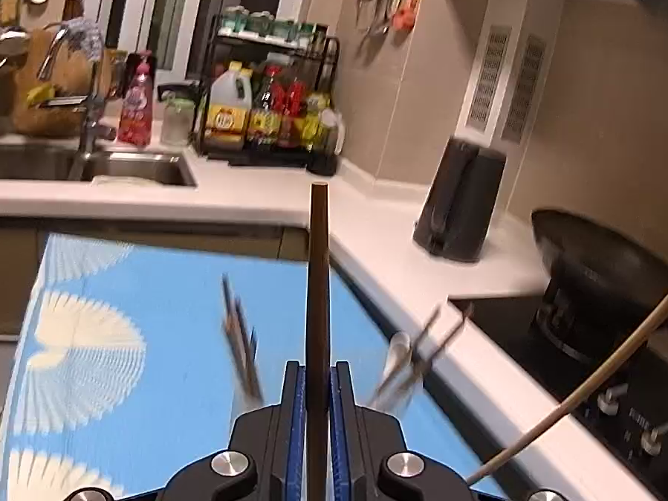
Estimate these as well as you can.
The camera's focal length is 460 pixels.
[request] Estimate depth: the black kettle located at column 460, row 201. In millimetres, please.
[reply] Roughly 868 mm.
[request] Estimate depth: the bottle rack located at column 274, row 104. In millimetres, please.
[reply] Roughly 1294 mm.
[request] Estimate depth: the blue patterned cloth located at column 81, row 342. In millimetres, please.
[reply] Roughly 510 mm.
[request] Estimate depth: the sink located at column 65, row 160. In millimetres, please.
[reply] Roughly 1105 mm.
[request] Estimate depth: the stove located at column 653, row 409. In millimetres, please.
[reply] Roughly 533 mm.
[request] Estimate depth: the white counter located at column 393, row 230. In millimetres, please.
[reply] Roughly 1023 mm.
